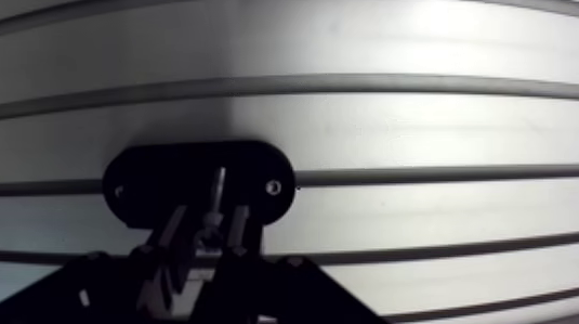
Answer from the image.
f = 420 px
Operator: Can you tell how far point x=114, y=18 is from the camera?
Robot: I'd say 19.1 centimeters.
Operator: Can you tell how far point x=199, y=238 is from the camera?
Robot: I'd say 16.9 centimeters.
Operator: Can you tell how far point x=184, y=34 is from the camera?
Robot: I'd say 19.5 centimeters.
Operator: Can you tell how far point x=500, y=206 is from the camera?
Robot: I'd say 22.6 centimeters.
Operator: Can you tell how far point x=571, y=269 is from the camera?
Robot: I'd say 24.3 centimeters.
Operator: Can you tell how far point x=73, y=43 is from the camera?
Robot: I'd say 19.4 centimeters.
